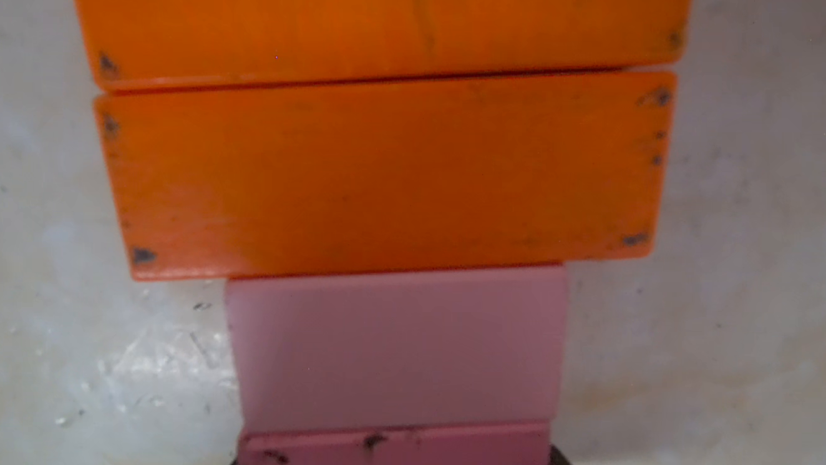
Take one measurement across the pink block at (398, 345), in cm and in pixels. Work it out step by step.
Real span ≈ 2.8 cm
Endpoints: (395, 273), (402, 424)
Apparent span = √((402 - 395)² + (424 - 273)²) = 151 px
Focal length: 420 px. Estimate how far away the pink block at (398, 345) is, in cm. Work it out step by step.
Depth = focal length × real span / apparent span = 420 × 2.8 / 151 = 7.8 cm
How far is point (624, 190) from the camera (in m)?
0.07
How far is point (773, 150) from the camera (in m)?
0.08
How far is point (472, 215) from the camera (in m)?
0.07
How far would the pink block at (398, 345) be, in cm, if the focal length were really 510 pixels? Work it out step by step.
Depth = focal length × real span / apparent span = 510 × 2.8 / 151 = 9.5 cm
